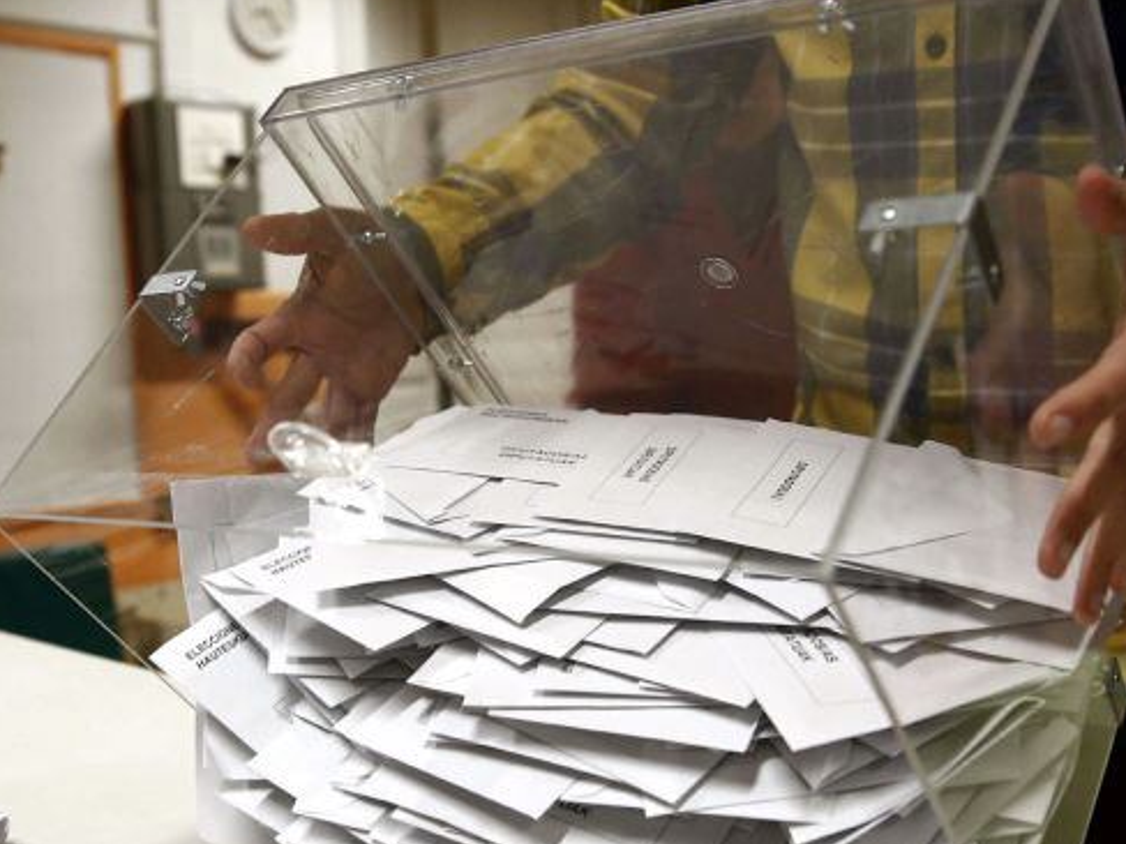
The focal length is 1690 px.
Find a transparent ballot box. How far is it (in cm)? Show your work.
Pixel: (644, 487)
Opposite edges: (201, 755), (1124, 164)
Apparent span = sqrt((1124 - 201)^2 + (755 - 164)^2) = 1096 px
Actual span: about 55.0 cm
Depth = focal length * actual span / apparent span = 1690 * 55.0 / 1096 = 84.8 cm
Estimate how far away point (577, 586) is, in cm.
86.6
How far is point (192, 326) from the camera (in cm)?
103.1
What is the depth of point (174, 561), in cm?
102.0
